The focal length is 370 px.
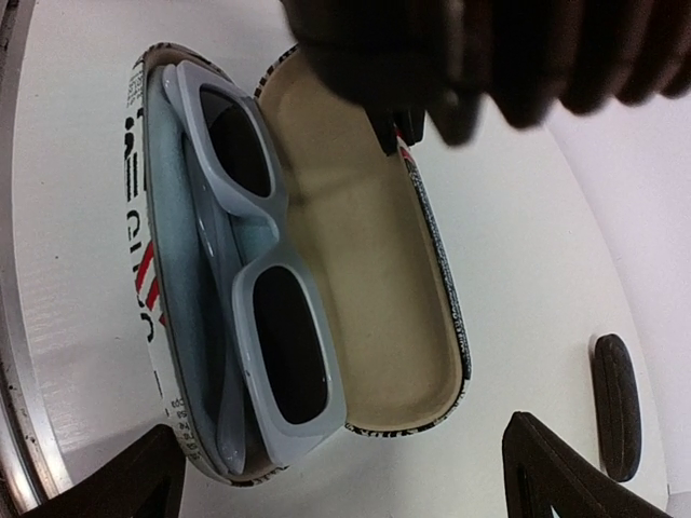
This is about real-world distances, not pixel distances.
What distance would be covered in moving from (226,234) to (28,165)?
0.305ft

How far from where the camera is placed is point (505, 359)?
22.8 centimetres

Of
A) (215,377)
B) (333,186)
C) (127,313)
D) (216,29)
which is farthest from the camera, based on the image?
(216,29)

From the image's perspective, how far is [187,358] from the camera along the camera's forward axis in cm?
8.5

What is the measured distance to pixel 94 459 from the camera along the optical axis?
0.090m

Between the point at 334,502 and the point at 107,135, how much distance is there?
18.1 cm

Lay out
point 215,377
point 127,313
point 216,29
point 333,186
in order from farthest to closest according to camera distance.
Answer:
1. point 216,29
2. point 333,186
3. point 127,313
4. point 215,377

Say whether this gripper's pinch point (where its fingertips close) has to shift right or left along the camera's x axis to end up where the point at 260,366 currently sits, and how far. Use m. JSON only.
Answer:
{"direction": "left", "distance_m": 0.020}

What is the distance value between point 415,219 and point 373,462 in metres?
0.106

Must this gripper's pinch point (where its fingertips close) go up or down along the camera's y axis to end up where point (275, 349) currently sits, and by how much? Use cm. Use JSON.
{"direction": "up", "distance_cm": 2.6}

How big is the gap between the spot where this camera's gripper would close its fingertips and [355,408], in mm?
34

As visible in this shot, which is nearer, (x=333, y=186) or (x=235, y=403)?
(x=235, y=403)

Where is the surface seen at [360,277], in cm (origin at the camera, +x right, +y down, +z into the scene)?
(0.8, 0.7, 13.4)

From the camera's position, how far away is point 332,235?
0.462 feet

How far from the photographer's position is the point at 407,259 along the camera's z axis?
0.408ft

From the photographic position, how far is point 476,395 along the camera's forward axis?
0.651 feet

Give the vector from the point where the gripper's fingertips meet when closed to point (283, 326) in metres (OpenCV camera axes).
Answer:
(-0.016, -0.032, 0.018)

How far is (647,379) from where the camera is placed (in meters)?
0.464

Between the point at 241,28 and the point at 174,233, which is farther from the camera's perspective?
the point at 241,28

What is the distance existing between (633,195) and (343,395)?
64.2cm

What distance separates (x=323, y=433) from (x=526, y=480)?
0.062 meters

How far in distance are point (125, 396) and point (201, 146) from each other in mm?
85

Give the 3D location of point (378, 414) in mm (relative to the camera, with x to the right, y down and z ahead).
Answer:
(14, 54, 122)

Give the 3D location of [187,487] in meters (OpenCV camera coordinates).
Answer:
(-0.051, 0.078, 0.103)

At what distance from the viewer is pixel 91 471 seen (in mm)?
88

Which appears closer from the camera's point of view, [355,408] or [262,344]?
[262,344]

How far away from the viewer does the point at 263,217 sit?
11.7cm
